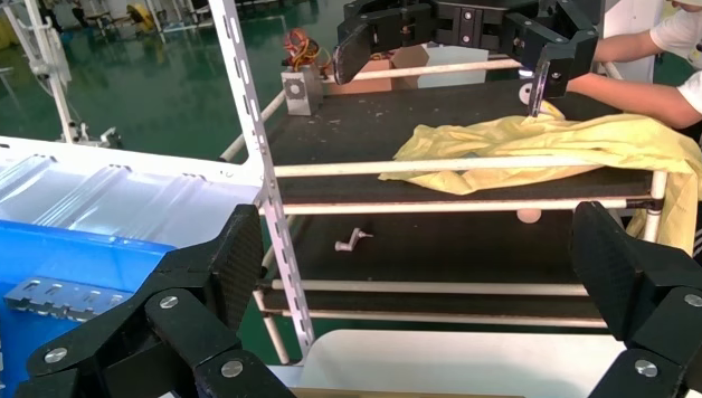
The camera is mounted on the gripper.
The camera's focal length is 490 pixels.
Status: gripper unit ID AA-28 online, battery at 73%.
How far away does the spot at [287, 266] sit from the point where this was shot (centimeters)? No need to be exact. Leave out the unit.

84

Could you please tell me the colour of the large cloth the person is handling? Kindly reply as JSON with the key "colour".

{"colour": "yellow"}

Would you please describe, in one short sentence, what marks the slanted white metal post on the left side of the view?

The post has a row of slots or holes running along its length.

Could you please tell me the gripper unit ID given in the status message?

It is AA-28.

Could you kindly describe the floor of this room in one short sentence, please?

The floor is green and looks smooth and shiny.

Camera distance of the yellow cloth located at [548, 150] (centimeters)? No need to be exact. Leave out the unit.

121

